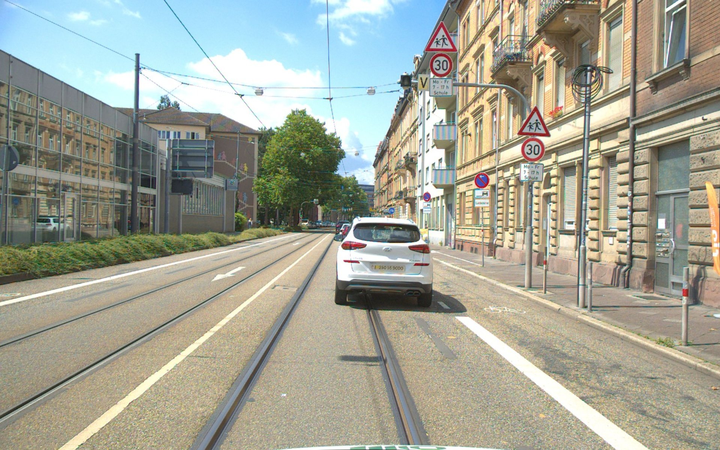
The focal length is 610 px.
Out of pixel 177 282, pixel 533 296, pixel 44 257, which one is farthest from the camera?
pixel 44 257

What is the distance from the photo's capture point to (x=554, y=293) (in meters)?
14.3

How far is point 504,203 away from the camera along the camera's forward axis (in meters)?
27.5

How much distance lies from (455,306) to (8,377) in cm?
814

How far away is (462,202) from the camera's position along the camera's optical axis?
36.8 m

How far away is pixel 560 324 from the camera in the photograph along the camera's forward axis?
33.6ft

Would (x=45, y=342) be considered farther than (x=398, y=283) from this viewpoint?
No

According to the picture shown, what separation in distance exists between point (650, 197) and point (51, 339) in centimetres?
1290

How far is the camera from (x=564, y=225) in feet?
67.3

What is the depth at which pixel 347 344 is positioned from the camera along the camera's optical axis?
25.8ft

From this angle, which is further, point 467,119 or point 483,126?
point 467,119

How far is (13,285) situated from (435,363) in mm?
11146

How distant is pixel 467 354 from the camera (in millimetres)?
7479

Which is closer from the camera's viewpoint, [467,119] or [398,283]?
[398,283]

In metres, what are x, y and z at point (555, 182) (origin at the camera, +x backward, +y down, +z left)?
(-20.64, -1.28, -6.47)

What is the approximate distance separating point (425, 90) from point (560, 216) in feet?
25.6

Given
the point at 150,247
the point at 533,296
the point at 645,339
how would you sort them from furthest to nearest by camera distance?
the point at 150,247 → the point at 533,296 → the point at 645,339

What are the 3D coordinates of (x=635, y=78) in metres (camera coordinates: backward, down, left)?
(-15.18, -3.40, -6.75)

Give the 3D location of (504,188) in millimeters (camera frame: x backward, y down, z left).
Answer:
(-27478, -1407, -6284)

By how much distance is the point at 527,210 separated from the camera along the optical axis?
2449cm

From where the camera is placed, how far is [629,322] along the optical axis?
1007 cm

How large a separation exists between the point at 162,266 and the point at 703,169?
16030 mm

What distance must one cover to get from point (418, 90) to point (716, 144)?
6.61m
